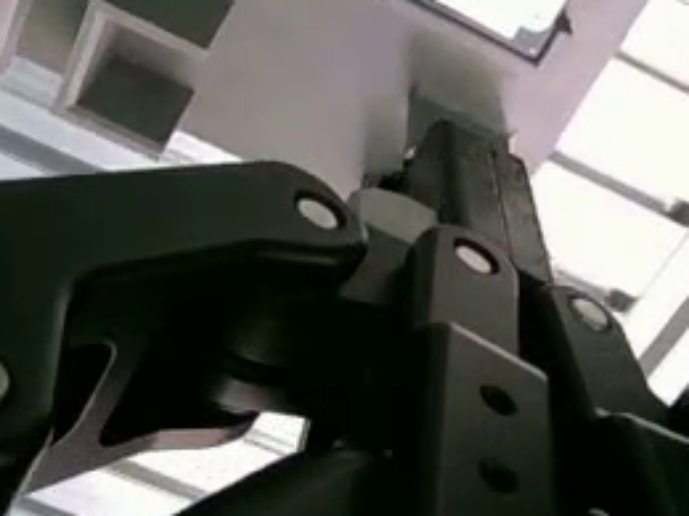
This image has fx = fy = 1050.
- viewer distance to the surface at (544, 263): 140mm
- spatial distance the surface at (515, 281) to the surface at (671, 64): 218mm
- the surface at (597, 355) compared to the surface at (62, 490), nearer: the surface at (597, 355)
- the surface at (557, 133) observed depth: 326mm
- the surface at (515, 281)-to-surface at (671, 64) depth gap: 193mm
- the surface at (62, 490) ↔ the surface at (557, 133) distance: 251mm
